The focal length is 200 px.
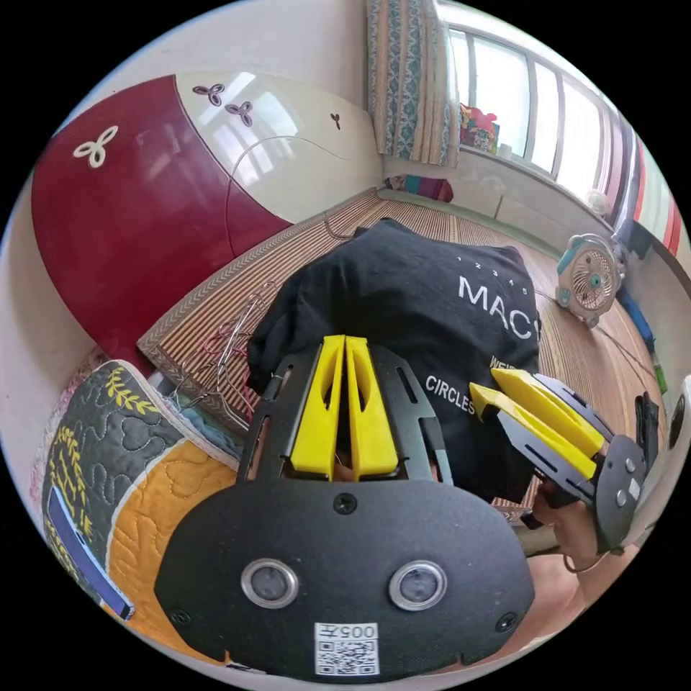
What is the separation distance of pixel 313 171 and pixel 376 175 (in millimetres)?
828

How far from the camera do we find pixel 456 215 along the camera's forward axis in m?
1.011

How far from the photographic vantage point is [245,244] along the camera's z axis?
46.5 cm

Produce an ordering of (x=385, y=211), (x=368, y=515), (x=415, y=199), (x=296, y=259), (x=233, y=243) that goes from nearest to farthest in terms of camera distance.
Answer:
(x=368, y=515), (x=233, y=243), (x=296, y=259), (x=385, y=211), (x=415, y=199)

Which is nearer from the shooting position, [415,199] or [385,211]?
[385,211]

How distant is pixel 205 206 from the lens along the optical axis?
1.042 ft

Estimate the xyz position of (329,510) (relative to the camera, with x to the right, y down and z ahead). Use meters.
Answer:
(-0.005, 0.044, 0.045)

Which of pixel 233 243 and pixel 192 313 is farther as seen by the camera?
pixel 233 243

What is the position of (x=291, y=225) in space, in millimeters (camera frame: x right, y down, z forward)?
(-194, -417, 600)

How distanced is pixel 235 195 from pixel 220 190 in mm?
49

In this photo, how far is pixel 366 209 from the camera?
95.1cm

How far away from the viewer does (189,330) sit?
0.318 meters

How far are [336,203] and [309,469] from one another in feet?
3.385

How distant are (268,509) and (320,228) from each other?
846 mm

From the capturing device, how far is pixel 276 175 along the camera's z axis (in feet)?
1.518

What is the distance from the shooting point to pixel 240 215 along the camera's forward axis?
1.356 ft

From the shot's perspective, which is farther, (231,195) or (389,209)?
(389,209)

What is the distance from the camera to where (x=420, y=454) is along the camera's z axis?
2.50 inches

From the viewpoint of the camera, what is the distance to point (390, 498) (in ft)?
0.155

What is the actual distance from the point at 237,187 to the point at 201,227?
0.152 m

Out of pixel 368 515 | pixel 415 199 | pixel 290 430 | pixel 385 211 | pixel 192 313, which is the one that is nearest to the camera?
pixel 368 515

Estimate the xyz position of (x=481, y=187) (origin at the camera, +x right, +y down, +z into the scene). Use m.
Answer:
(0.983, -1.178, 0.997)
